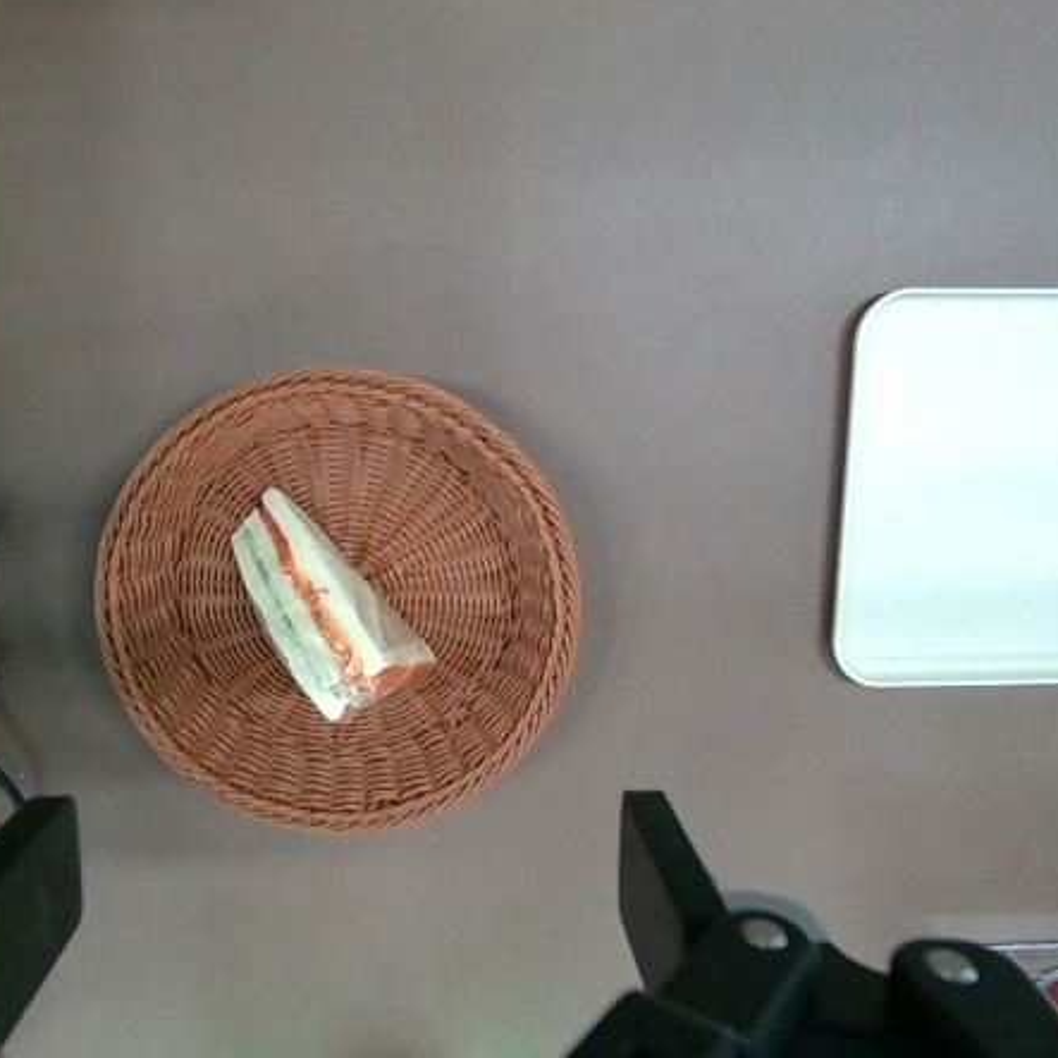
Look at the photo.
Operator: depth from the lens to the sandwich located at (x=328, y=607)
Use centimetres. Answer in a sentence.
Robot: The sandwich located at (x=328, y=607) appears at a camera distance of 52 cm.
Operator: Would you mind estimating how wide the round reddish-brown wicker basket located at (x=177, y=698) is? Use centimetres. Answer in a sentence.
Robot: The estimated width of the round reddish-brown wicker basket located at (x=177, y=698) is 29 cm.
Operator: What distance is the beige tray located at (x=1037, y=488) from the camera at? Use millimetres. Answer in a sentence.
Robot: The beige tray located at (x=1037, y=488) lies at roughly 615 mm from the camera.
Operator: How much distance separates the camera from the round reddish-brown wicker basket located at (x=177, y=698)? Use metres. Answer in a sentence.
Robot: The camera sees the round reddish-brown wicker basket located at (x=177, y=698) at a depth of 0.59 m.
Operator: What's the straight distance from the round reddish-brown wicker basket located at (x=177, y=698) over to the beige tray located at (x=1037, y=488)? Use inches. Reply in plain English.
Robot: Straight-line distance, the round reddish-brown wicker basket located at (x=177, y=698) to the beige tray located at (x=1037, y=488): 23 in.
